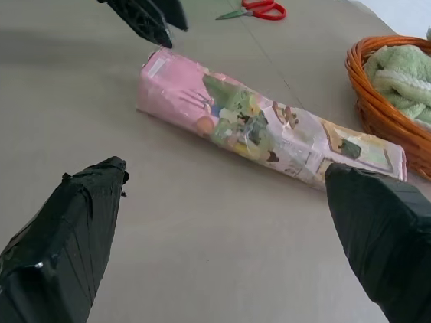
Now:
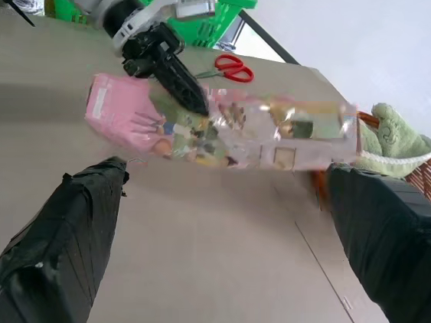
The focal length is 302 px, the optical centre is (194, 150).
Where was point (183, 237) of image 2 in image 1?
[215, 180]
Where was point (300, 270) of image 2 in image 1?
hidden
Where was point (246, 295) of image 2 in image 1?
[287, 237]
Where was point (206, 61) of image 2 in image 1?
[232, 1]
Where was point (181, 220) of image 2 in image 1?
[212, 162]
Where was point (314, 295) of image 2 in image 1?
hidden
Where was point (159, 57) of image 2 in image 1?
moved
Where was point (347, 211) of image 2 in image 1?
on the gripper
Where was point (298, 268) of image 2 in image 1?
hidden
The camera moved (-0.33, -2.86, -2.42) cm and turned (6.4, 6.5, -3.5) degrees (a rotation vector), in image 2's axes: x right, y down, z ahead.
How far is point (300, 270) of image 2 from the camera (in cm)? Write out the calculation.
Same point in image 1: hidden, so can't triangulate
Depth by eye ≈ 32.5 cm
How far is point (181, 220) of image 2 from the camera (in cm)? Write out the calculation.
Same point in image 1: (212, 162)
Lens distortion: small
With the camera's turn undone = (212, 162) rotated by (-6.4, -6.5, 3.5) degrees = (176, 196)
Disparity in y = 196 − 220 = -24 px
Pixels from centre = 196 − 150 = 46 px
Depth = (focal length × move down − pixels from centre × move ahead) ÷ disparity = (302 × (-2.86) − 46 × (-2.42)) ÷ (-24) = (-863.72 − (-111.32)) ÷ (-24) = -752.4 ÷ (-24) = 31.3 cm
